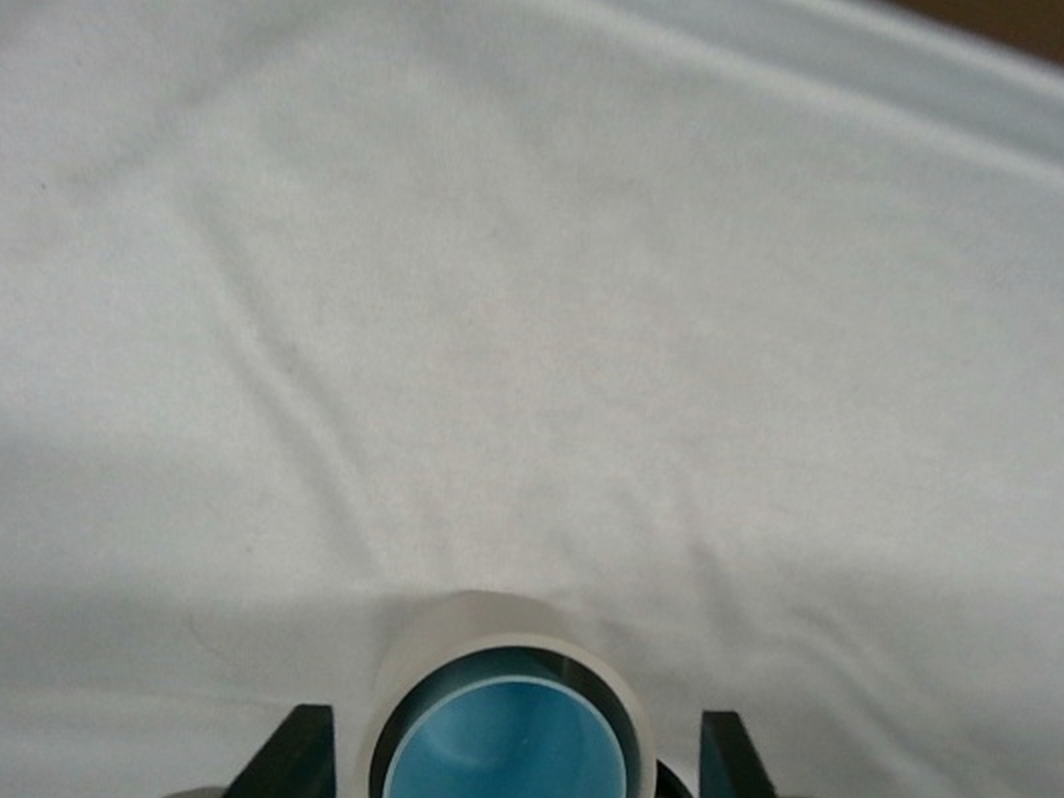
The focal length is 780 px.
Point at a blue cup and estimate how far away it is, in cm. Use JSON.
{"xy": [541, 797], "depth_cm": 26.9}
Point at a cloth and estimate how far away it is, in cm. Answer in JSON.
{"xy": [731, 317], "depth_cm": 33.6}
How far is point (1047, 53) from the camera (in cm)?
35.9
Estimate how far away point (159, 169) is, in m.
0.288
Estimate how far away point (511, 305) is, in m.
0.317
